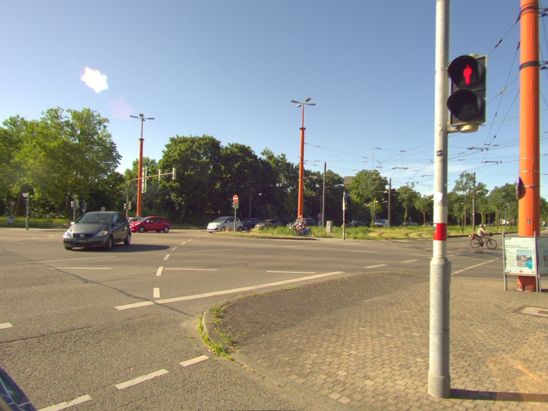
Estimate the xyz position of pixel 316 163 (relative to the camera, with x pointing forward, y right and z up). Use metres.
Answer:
(32.11, 4.01, 3.83)

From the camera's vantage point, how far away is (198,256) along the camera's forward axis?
13.9 metres

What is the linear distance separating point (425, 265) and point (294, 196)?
52.4 m

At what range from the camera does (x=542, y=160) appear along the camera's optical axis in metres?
8.29

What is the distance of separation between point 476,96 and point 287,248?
16632 mm

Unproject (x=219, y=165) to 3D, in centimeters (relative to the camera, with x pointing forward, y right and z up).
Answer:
(5132, -825, 577)

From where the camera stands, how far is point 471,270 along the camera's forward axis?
40.7 ft

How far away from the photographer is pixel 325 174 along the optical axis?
72.7 meters

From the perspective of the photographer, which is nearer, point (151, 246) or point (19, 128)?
point (151, 246)

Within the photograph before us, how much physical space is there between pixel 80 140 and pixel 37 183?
8.12 metres

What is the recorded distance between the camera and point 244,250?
17044 mm

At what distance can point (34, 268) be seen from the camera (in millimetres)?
9864

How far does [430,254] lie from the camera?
63.5 ft

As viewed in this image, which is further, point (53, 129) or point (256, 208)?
point (256, 208)

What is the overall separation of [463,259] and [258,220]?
44495 mm

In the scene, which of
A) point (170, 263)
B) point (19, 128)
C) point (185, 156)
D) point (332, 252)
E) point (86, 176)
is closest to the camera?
point (170, 263)

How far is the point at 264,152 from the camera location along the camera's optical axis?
220ft

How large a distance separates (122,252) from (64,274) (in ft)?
17.5

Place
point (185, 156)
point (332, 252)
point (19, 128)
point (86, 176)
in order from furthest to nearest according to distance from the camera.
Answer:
1. point (19, 128)
2. point (86, 176)
3. point (185, 156)
4. point (332, 252)

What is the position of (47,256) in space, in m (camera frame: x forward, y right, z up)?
(12.52, -8.41, -1.83)

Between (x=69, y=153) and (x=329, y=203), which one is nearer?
(x=69, y=153)

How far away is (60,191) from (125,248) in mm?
39214

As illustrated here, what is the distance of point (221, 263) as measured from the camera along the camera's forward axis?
11827 millimetres
